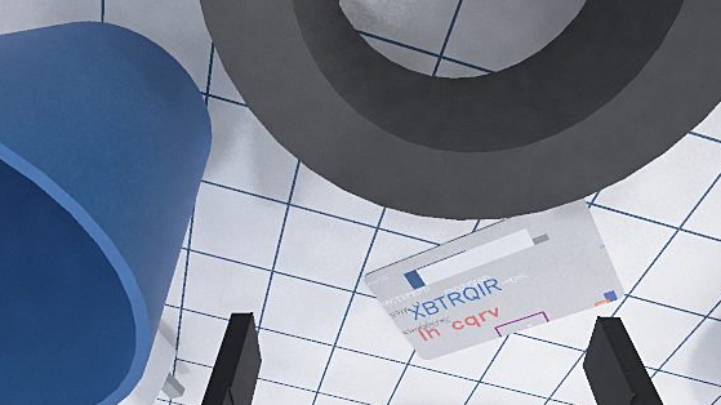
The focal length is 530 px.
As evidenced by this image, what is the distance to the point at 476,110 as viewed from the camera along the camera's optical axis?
5.53 inches

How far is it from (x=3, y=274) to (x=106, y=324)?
0.126 feet

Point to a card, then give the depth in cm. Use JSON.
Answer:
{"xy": [498, 280], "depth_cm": 20.3}

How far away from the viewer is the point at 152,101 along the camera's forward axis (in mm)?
137

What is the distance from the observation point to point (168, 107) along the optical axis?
143mm

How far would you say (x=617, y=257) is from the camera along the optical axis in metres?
0.194

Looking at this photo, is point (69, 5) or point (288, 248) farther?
point (288, 248)

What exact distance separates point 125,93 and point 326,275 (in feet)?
0.350

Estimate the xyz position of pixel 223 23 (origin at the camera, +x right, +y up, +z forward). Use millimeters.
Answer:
(-28, 37, 110)

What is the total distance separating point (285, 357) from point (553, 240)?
0.126 metres

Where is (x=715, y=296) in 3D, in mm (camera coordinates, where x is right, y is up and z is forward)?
(134, -35, 200)

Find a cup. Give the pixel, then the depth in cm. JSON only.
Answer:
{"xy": [30, 253], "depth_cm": 16.6}

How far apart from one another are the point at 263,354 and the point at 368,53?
14.7 cm

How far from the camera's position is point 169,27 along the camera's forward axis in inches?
6.31

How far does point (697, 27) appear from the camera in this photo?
0.337 ft

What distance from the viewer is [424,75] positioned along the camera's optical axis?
161 mm

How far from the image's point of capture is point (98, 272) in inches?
6.54

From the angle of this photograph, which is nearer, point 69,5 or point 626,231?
point 69,5
